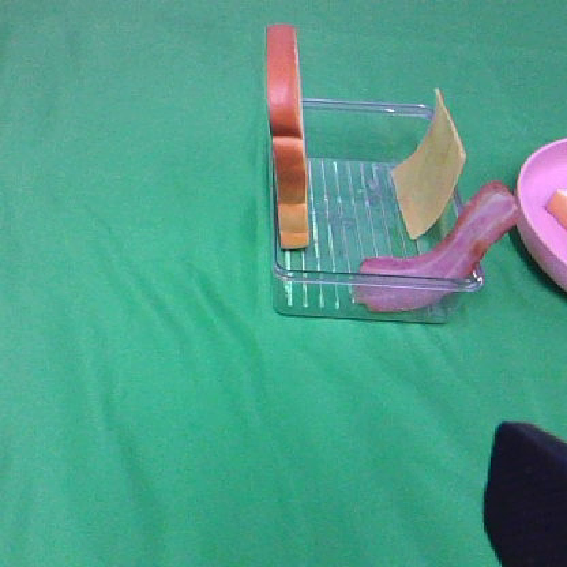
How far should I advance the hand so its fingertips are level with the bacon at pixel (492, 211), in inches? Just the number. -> 12.4
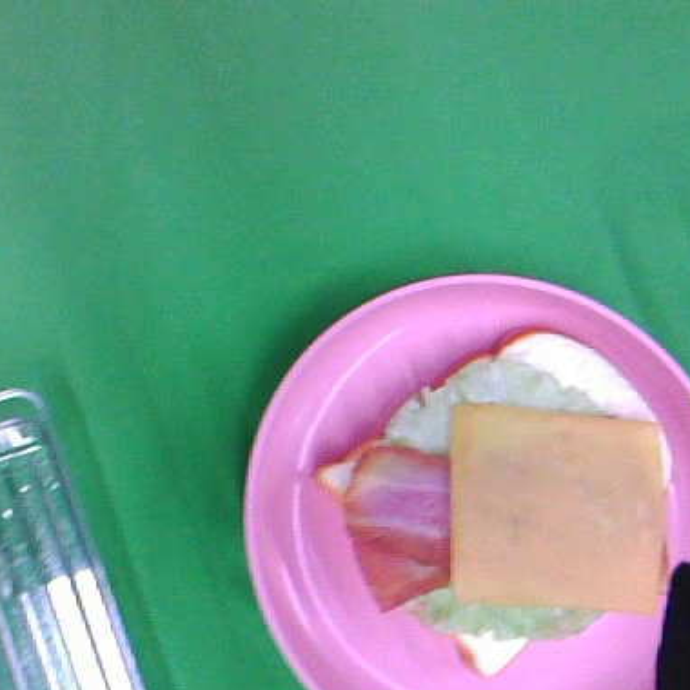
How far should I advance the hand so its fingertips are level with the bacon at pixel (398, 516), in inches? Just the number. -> 8.4
